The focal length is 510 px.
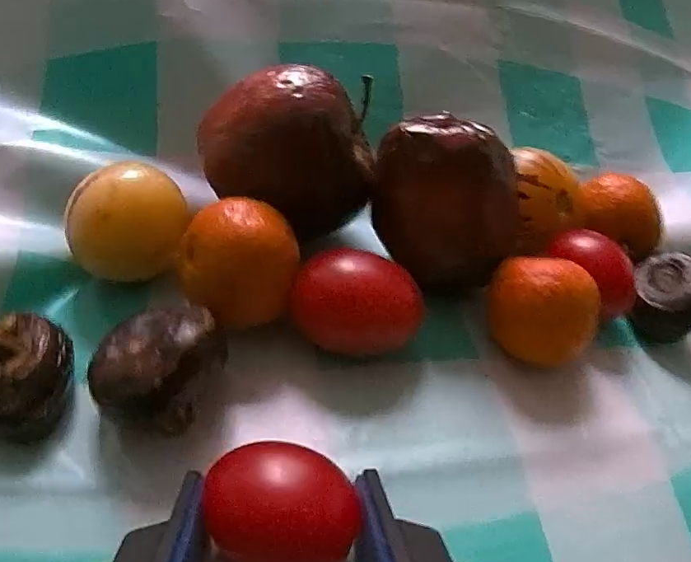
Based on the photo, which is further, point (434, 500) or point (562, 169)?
point (562, 169)

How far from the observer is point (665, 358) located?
0.598 ft

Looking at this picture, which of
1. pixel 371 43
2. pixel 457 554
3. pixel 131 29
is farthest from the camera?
pixel 371 43

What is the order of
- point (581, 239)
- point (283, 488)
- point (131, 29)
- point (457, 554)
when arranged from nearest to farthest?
point (283, 488), point (457, 554), point (581, 239), point (131, 29)

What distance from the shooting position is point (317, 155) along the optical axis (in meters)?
0.162

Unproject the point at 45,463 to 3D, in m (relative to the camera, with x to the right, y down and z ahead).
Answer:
(-0.084, 0.049, 0.118)

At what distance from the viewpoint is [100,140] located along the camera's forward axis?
198mm

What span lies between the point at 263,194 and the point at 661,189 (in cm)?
22.7

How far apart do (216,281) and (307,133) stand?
2.23 inches

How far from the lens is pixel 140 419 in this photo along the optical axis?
0.381ft

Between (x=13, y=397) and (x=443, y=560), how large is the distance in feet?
0.381

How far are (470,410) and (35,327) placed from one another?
5.37 inches

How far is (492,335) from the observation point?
0.176 meters

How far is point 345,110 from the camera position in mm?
166

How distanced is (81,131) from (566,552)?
0.240 metres

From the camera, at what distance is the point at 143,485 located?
0.389 feet

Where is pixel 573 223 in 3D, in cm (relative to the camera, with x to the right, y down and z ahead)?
(9.5, -2.6, 19.6)

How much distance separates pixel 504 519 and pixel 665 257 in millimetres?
141

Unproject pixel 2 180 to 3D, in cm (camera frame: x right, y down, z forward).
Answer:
(-13.6, -4.7, 16.9)

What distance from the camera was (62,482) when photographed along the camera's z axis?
114 mm

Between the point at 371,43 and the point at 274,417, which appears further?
the point at 371,43

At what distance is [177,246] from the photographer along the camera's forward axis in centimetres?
16.7

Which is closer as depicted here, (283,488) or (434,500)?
(283,488)
